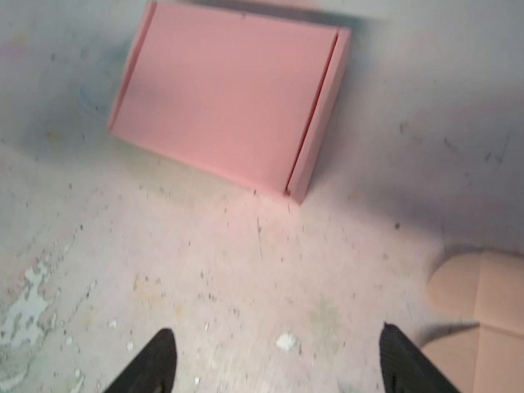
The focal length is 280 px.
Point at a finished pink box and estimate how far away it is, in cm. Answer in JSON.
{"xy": [231, 80], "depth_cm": 19.2}
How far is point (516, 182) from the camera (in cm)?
17.3
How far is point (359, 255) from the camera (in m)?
0.192
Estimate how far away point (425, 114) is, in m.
0.194
